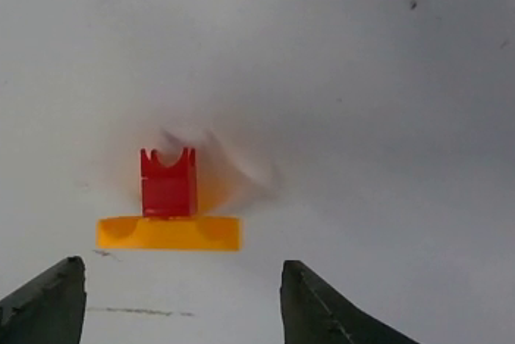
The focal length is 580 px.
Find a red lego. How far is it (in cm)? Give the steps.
Location: (167, 187)
Edges: (141, 182), (195, 182)
Span in pixels = 195 - 141 = 54 px
Physical span: about 1.8 cm
Depth = focal length * physical span / span in pixels = 580 * 1.8 / 54 = 19.3 cm
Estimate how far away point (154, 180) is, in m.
0.190
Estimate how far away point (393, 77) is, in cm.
17.3
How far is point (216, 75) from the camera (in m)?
0.178
